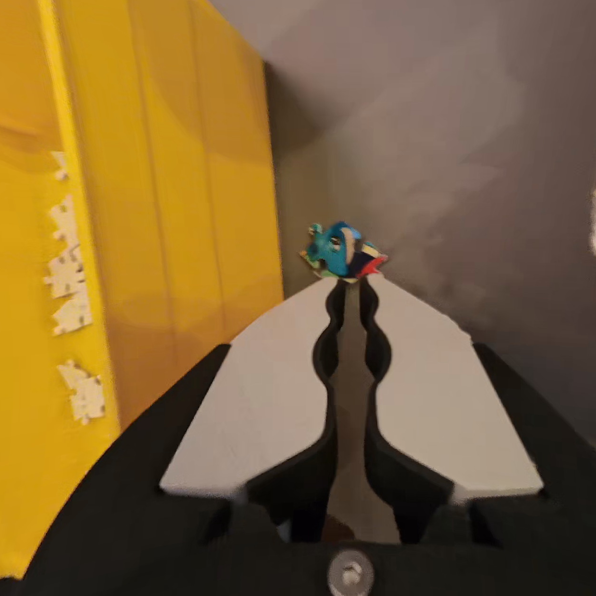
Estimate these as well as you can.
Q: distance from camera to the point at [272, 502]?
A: The camera is 7 cm from the point at [272, 502].
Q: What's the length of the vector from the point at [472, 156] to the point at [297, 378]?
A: About 12 cm.
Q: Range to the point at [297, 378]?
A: Roughly 8 cm from the viewpoint.
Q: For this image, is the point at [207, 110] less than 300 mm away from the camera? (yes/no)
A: yes
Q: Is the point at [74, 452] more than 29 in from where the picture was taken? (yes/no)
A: no
